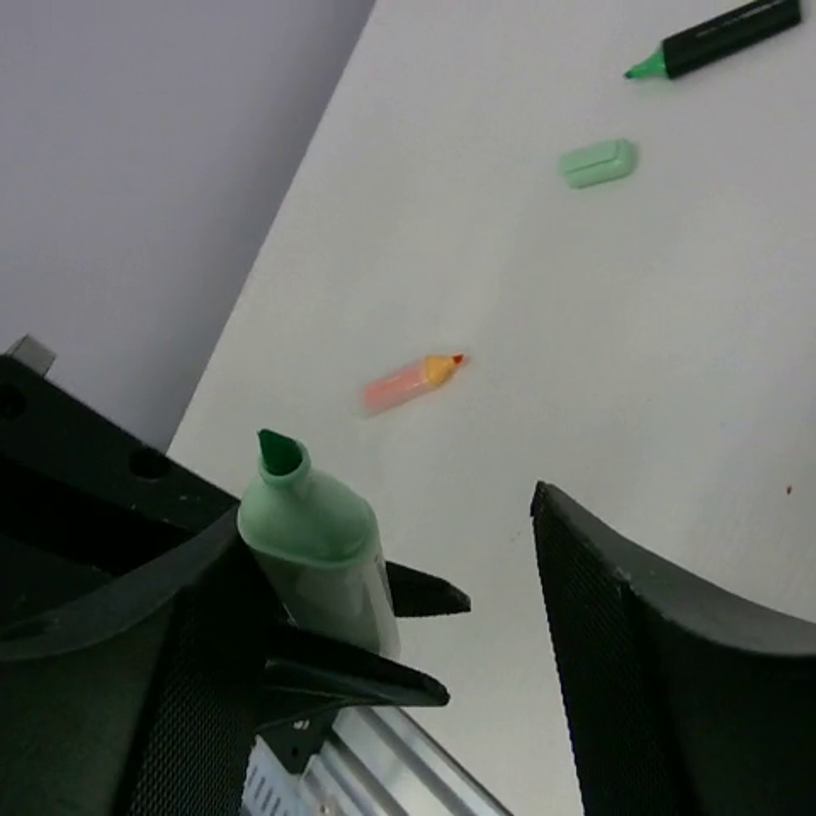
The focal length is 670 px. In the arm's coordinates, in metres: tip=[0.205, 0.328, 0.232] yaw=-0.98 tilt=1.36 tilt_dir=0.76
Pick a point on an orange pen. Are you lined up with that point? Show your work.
Orange pen: at (410, 378)
Where the gripper would land if lowered straight down: (719, 608)
Error right in the image: about -0.173 m
Error up in the image: about 0.173 m
Image right, in the arm's axes = (cos(yaw), sin(yaw)) = (cos(-0.98), sin(-0.98)) = (0.557, -0.830)
Image up, in the arm's axes = (-sin(yaw), cos(yaw)) = (0.830, 0.557)
Move = error right * image right + error up * image up = -0.173 * (0.557, -0.830) + 0.173 * (0.830, 0.557) = (0.047, 0.240) m
Target = tip + move = (0.205, 0.328) + (0.047, 0.240) = (0.252, 0.568) m
Length of the move = sqrt(0.047^2 + 0.240^2) = 0.245 m
Lined up (within 0.02 m)? 0.245 >= 0.02, so no
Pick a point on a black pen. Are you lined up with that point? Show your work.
Black pen: at (718, 38)
Where the gripper would land if lowered straight down: (719, 608)
Error right in the image: about 0.068 m
Error up in the image: about 0.311 m
Image right, in the arm's axes = (cos(yaw), sin(yaw)) = (cos(-0.98), sin(-0.98)) = (0.557, -0.830)
Image up, in the arm's axes = (-sin(yaw), cos(yaw)) = (0.830, 0.557)
Move = error right * image right + error up * image up = 0.068 * (0.557, -0.830) + 0.311 * (0.830, 0.557) = (0.296, 0.117) m
Target = tip + move = (0.205, 0.328) + (0.296, 0.117) = (0.501, 0.445) m
Length of the move = sqrt(0.296^2 + 0.117^2) = 0.318 m
Lined up (within 0.02 m)? 0.318 >= 0.02, so no
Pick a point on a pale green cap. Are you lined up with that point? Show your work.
Pale green cap: at (599, 162)
Where the gripper would land if lowered straight down: (719, 608)
Error right in the image: about -0.015 m
Error up in the image: about 0.267 m
Image right, in the arm's axes = (cos(yaw), sin(yaw)) = (cos(-0.98), sin(-0.98)) = (0.557, -0.830)
Image up, in the arm's axes = (-sin(yaw), cos(yaw)) = (0.830, 0.557)
Move = error right * image right + error up * image up = -0.015 * (0.557, -0.830) + 0.267 * (0.830, 0.557) = (0.213, 0.161) m
Target = tip + move = (0.205, 0.328) + (0.213, 0.161) = (0.418, 0.489) m
Length of the move = sqrt(0.213^2 + 0.161^2) = 0.267 m
Lined up (within 0.02 m)? 0.267 >= 0.02, so no
